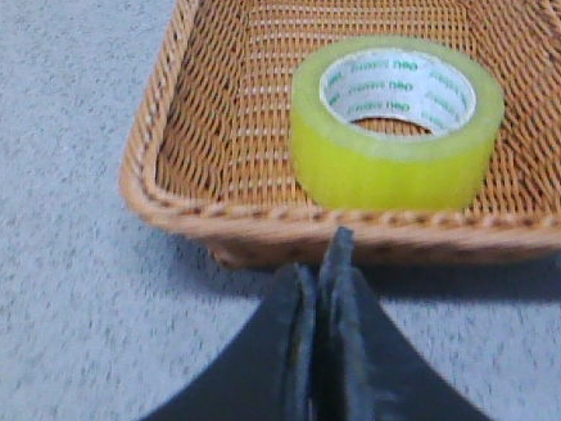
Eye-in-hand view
(1) Hey, which is nearer the camera, the brown wicker basket @ [208, 209] or the tape @ [399, 125]? Return JSON.
Solution: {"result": "brown wicker basket"}
(2) how far is it the tape @ [399, 125] to the brown wicker basket @ [208, 209]
In mm, please. Return JSON.
Solution: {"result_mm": 169}
(3) How far away does point [389, 57] sit from the point where this was shot, in mm? Return JSON.
Solution: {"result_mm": 350}
(4) Give me the depth of point [333, 408]. In mm, please. Return JSON.
Solution: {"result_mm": 83}
